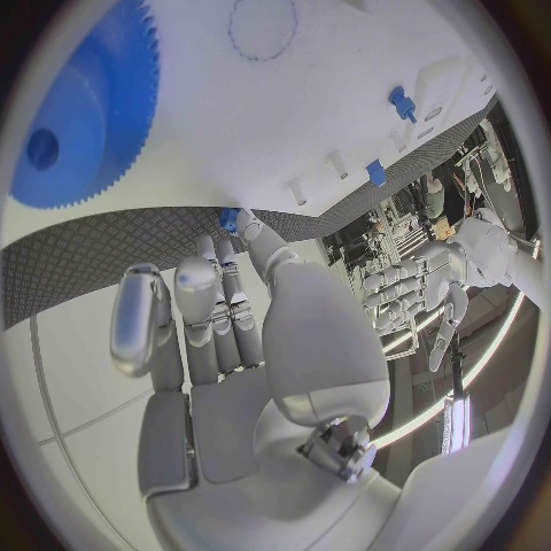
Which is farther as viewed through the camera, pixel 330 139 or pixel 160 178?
pixel 330 139

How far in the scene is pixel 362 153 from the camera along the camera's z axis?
127mm

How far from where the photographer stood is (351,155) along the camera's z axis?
12.5cm

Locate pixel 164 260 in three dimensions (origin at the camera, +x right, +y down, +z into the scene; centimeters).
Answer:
(-11.2, -1.3, 14.2)

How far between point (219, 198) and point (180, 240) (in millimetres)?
59

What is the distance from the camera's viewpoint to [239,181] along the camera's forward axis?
0.335 feet

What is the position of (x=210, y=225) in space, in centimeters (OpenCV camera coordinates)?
(-5.9, -4.0, 14.5)

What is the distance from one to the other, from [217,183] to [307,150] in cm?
6.8

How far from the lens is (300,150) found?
97 mm

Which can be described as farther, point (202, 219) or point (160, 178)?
point (202, 219)

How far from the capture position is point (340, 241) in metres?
1.69

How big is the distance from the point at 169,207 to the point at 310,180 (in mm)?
131

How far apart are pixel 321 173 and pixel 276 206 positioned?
0.187 ft

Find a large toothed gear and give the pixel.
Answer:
(86, 109)

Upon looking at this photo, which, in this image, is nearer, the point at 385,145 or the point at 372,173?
the point at 385,145

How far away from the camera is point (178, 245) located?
13.9 cm

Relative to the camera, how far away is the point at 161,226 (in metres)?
0.10

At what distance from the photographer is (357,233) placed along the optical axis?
1496mm
